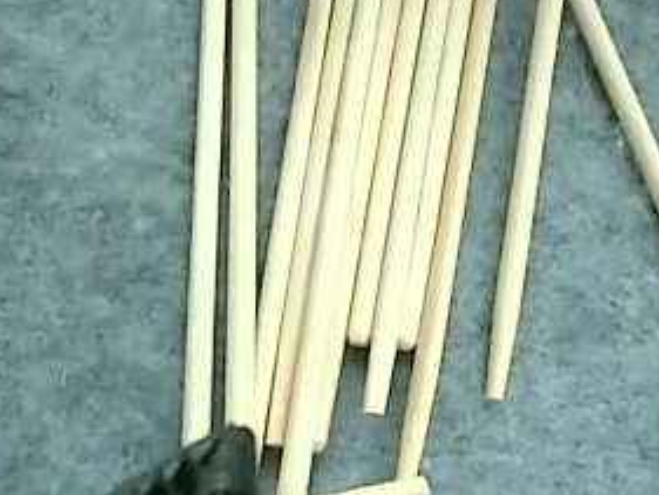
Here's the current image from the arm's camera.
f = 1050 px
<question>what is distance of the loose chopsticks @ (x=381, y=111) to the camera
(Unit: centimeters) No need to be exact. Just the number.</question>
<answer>24</answer>
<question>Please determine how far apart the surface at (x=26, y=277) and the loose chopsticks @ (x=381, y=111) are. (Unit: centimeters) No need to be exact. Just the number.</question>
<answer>9</answer>
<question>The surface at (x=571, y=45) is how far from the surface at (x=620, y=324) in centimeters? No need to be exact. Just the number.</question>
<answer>7</answer>
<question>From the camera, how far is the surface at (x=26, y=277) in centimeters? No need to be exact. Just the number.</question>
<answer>22</answer>
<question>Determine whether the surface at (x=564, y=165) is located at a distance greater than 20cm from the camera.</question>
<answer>yes</answer>
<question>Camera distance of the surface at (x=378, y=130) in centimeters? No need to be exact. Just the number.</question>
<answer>24</answer>
